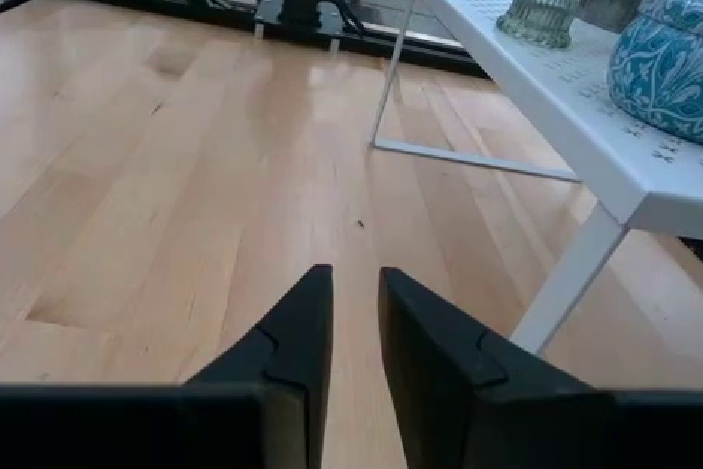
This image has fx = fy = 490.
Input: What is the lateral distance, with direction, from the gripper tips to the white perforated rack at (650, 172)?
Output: 8.1 centimeters to the right.
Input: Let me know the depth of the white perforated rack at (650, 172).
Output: About 13.2 centimeters.
